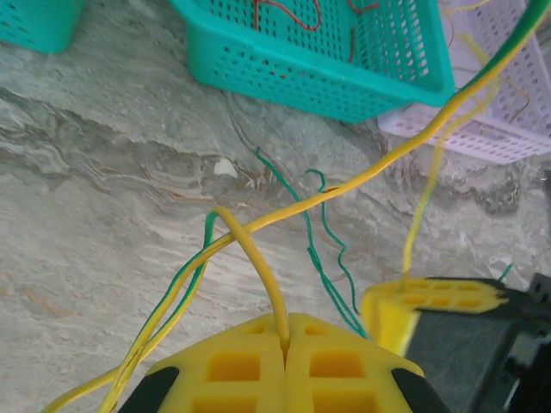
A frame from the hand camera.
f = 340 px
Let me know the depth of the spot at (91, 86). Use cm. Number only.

27.8

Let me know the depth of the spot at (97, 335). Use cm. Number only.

22.8

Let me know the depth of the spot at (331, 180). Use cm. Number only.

35.3

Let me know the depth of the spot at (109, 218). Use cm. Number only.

25.4

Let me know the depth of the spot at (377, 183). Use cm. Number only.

38.0

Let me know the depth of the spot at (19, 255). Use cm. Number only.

22.3

